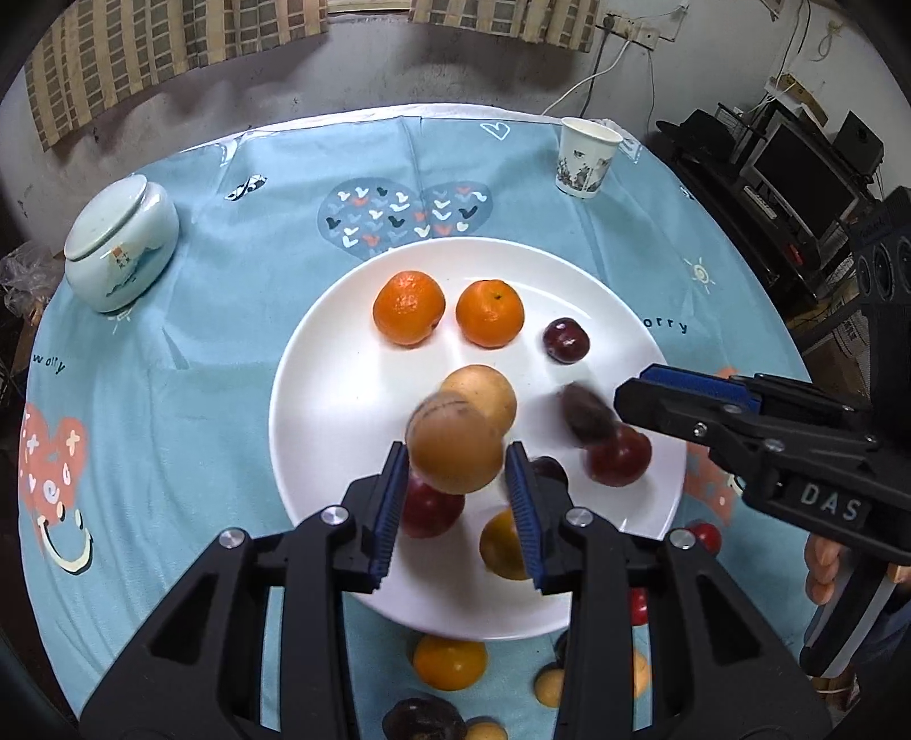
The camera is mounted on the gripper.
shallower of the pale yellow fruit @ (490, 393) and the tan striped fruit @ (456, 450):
tan striped fruit
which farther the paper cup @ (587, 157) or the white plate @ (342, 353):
paper cup
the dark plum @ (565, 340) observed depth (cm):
22.2
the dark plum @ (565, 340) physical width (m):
0.033
